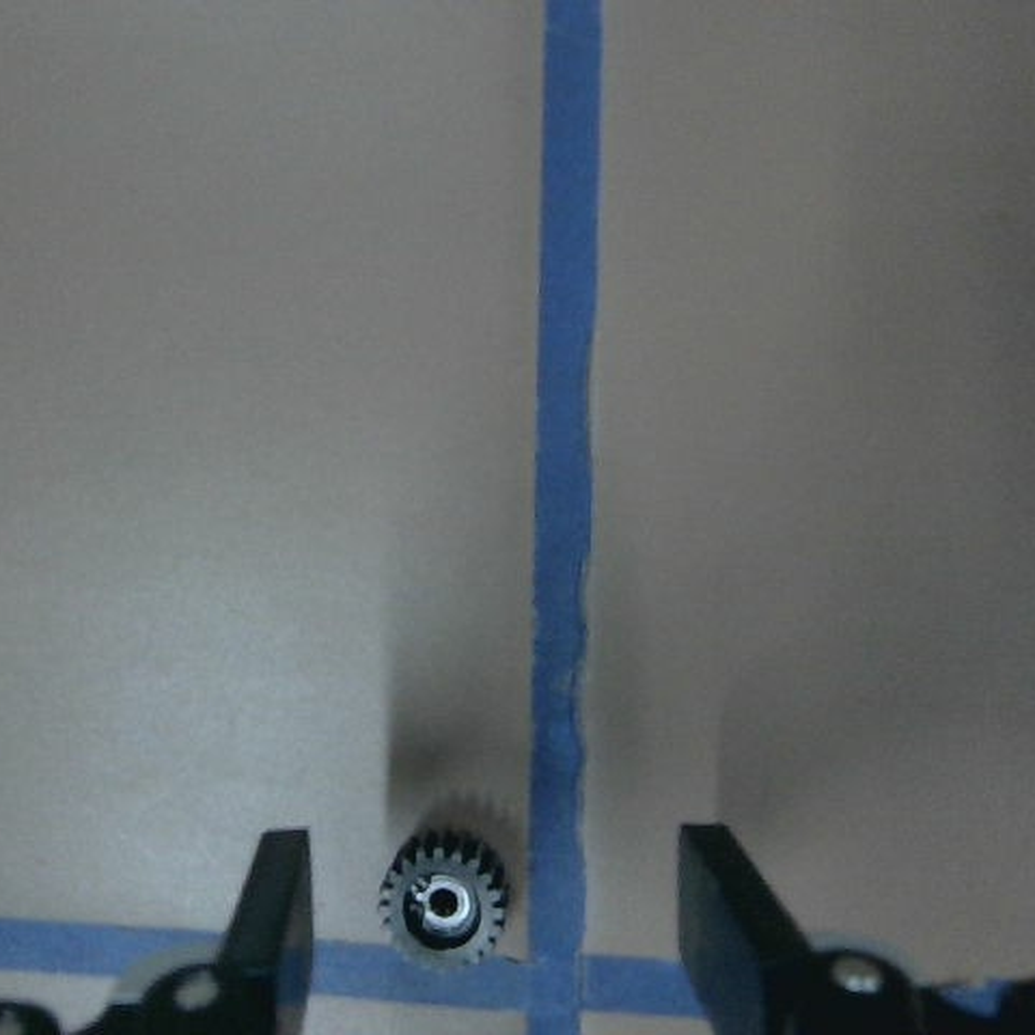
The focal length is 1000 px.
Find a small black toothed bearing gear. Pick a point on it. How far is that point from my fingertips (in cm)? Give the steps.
Where the fingertips would meet: at (492, 878), depth: about 16.0 cm
Small black toothed bearing gear: at (445, 895), depth: about 17.4 cm
Forward = object depth - fingertip depth = 17.4 - 16.0 = 1.4 cm
Right of the fingertips: about -0.7 cm
Down from the fingertips: about 0.8 cm
Distance = sqrt(forward^2 + right^2 + down^2) = sqrt(1.4^2 + (-0.7)^2 + 0.8^2) = 1.8 cm
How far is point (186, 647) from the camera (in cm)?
18.6
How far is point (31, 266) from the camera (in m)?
0.190
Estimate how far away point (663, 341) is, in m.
0.173
